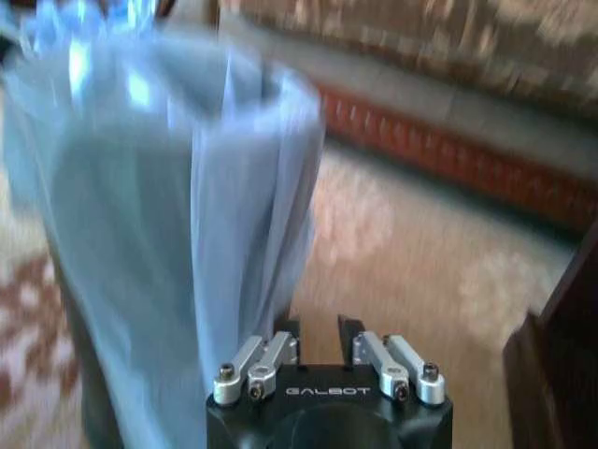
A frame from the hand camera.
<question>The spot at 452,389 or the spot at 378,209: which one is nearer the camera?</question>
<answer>the spot at 452,389</answer>
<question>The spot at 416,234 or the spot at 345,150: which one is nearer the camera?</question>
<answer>the spot at 416,234</answer>
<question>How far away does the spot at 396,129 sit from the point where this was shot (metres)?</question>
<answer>0.77 meters</answer>
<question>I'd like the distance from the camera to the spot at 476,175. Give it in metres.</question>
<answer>0.73 meters</answer>
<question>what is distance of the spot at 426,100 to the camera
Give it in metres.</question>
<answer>0.73 meters</answer>
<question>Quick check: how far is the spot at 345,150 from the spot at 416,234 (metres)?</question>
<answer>0.38 meters</answer>
